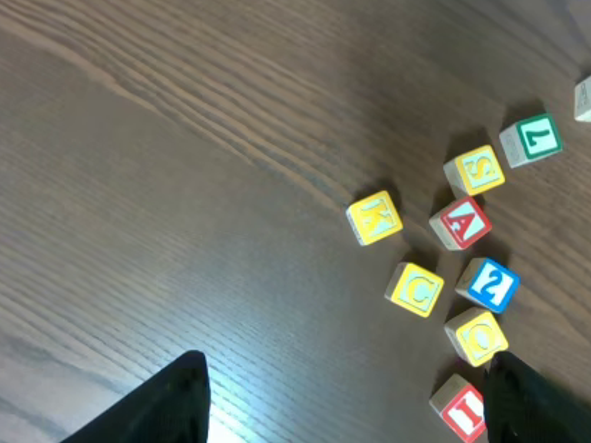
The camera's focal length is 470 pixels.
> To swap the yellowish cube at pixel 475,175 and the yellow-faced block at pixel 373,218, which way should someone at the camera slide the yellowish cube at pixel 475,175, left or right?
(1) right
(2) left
2
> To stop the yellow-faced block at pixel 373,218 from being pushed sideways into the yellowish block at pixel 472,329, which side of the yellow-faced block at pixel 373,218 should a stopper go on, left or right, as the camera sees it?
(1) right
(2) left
1
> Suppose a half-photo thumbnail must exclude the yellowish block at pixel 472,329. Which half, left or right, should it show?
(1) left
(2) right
1
